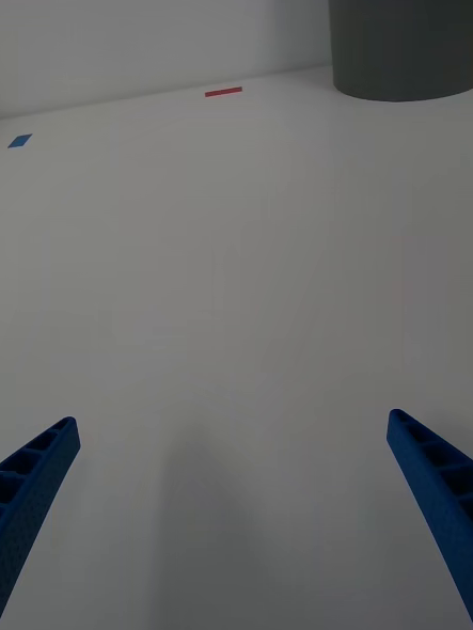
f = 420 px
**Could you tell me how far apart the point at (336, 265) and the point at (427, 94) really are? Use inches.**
That's roughly 11.1 in.

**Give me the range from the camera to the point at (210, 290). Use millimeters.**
Close to 248 mm.

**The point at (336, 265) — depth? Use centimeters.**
Its depth is about 24.8 cm.

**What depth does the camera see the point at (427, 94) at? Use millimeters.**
Its depth is about 411 mm.

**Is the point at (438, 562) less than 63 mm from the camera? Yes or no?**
no

